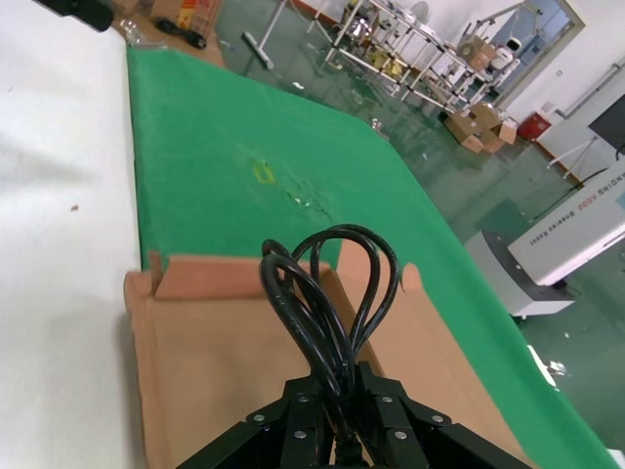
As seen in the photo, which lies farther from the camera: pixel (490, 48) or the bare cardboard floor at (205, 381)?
Pixel (490, 48).
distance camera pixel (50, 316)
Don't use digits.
Twenty-nine centimetres.
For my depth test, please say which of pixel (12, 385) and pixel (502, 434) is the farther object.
Pixel (502, 434).
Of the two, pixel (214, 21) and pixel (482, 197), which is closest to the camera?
Pixel (214, 21).
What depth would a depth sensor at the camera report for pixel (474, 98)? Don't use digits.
Four hundred ninety-seven centimetres.
